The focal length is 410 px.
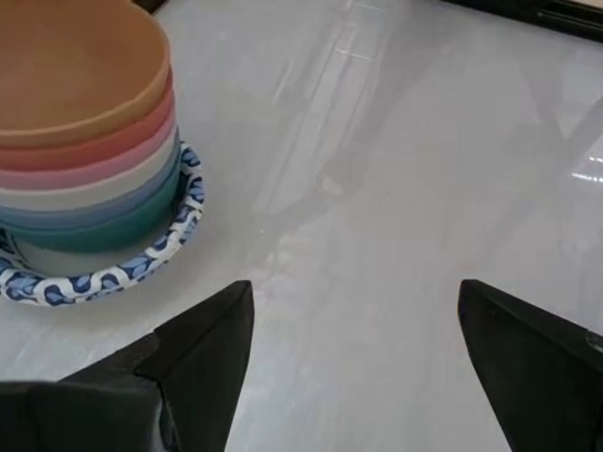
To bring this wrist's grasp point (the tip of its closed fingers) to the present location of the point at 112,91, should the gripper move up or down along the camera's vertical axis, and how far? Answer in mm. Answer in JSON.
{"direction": "up", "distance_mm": 129}

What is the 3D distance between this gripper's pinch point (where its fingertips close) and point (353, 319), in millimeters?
254

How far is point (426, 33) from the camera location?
2.076ft

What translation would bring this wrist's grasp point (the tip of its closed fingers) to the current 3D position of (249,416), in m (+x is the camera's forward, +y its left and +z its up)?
(0.193, 0.053, -0.121)

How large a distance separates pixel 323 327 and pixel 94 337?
0.601 ft

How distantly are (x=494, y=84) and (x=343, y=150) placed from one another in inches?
10.87

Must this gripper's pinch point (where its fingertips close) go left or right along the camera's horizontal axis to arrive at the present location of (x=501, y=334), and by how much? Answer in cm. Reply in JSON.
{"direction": "right", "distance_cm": 2.7}

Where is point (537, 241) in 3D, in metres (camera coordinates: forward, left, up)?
(0.420, -0.250, -0.017)

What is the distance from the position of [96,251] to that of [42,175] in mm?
87

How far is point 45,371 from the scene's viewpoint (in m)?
0.31

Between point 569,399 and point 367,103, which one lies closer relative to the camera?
point 569,399

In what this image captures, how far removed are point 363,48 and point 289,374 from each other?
475 millimetres

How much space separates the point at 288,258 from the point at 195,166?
119mm

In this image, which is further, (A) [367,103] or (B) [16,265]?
(A) [367,103]

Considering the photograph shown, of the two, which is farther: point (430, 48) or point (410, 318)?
point (430, 48)

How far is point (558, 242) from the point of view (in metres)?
0.42

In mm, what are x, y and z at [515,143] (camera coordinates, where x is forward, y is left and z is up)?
(505, -272, 105)

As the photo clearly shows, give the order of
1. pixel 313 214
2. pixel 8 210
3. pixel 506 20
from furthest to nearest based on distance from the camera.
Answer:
pixel 506 20 > pixel 313 214 > pixel 8 210

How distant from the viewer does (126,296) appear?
0.35 m

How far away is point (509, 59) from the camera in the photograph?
61.3 cm

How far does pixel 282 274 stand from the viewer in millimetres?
372

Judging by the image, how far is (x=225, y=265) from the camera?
0.37 metres

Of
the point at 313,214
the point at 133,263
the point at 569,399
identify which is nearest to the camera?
the point at 569,399

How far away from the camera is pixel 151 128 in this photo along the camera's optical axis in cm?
27.2

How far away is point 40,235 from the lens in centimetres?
28.7

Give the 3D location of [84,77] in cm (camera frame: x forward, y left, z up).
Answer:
(32.9, 17.1, 11.8)

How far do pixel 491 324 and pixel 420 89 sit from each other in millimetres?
521
